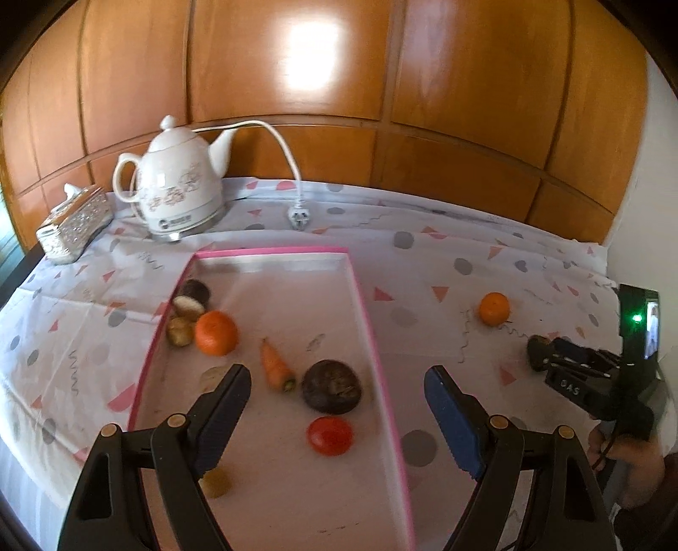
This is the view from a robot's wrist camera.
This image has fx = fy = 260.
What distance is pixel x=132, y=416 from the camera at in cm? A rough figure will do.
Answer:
That's 13 cm.
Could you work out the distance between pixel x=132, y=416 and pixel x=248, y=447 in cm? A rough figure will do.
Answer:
~9 cm
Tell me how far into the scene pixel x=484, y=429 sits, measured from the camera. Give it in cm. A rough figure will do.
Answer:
It's 7 cm away.
